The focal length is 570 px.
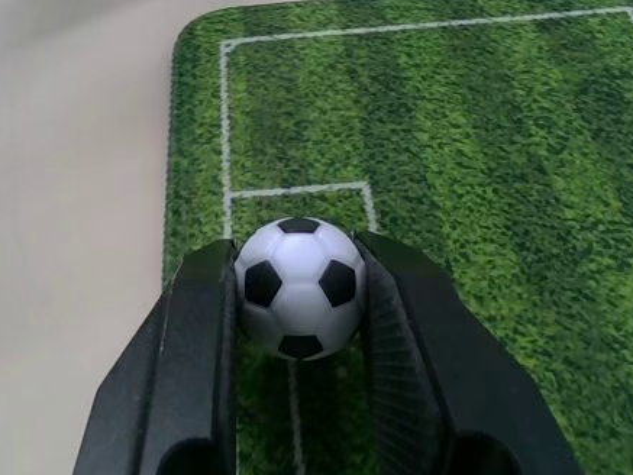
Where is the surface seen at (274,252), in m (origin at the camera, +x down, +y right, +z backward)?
(0.002, -0.006, -0.086)

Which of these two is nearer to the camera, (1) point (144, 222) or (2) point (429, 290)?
(2) point (429, 290)

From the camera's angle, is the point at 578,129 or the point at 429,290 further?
the point at 578,129

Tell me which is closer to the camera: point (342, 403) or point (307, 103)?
point (342, 403)

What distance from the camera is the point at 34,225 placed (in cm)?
11.8

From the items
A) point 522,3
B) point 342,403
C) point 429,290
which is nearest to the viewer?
point 429,290

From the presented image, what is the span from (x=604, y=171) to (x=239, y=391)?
0.09 meters

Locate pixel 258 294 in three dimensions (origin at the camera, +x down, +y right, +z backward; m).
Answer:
(0.008, -0.009, -0.086)

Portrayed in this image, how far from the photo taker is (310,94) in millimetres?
134

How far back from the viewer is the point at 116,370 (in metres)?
0.07

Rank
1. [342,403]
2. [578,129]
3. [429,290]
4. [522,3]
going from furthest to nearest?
[522,3] → [578,129] → [342,403] → [429,290]

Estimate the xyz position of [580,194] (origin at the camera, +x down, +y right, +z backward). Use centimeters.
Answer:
(-0.9, 5.4, -12.1)

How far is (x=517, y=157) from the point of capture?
12.6 cm

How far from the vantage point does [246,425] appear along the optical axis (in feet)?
0.32

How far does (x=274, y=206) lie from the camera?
0.12 m

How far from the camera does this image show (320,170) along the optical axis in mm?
124

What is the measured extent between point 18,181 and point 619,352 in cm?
12.5

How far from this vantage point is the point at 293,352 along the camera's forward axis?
88 mm

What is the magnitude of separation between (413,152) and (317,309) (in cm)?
5.5

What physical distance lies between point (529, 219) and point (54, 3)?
0.14 m

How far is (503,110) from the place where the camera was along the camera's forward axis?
0.432 ft

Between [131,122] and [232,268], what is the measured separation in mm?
61

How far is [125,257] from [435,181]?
66 millimetres
